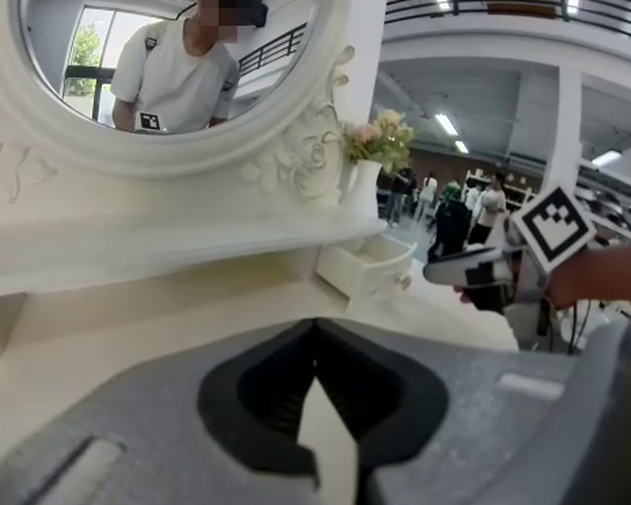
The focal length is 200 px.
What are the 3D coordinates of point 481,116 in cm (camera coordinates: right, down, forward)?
(306.9, -232.8, 263.6)

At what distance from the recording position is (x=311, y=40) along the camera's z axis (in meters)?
0.224

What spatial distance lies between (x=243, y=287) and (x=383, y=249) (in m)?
0.260

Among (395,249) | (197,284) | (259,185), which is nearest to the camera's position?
(197,284)

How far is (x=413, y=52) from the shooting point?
5.004ft

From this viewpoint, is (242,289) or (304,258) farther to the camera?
(304,258)

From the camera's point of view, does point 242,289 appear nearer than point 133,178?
No

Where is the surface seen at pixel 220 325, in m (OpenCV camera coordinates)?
(-0.101, 0.081, 0.209)

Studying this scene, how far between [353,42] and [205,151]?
388 millimetres

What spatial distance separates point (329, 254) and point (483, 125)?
494.0 centimetres

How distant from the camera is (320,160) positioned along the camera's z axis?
0.337 meters

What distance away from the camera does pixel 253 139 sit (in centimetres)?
24.2

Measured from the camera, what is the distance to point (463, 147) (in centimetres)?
415.1

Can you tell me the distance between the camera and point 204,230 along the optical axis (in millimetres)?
210

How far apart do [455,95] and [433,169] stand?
266.1cm

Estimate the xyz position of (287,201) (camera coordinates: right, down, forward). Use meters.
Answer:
(-0.049, -0.087, 0.341)

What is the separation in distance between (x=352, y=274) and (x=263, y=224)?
0.134 meters

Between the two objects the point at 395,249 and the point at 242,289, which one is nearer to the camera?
the point at 242,289

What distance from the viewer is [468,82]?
1814 millimetres

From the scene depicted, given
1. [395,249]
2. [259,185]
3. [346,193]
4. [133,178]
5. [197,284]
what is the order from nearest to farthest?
[133,178] → [197,284] → [259,185] → [395,249] → [346,193]

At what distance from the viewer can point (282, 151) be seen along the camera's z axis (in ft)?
0.958

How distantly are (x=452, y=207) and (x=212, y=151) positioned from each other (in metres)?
2.511

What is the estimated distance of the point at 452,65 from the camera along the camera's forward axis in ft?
4.750
